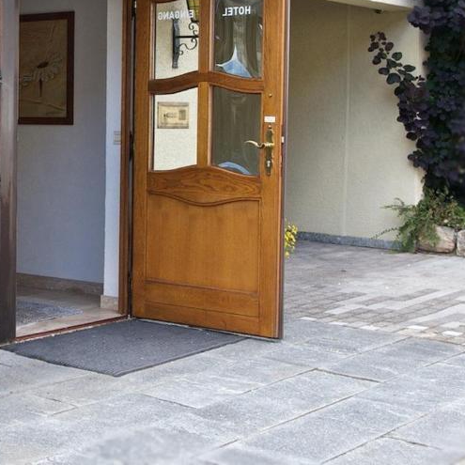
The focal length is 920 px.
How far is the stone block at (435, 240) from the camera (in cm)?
913.3
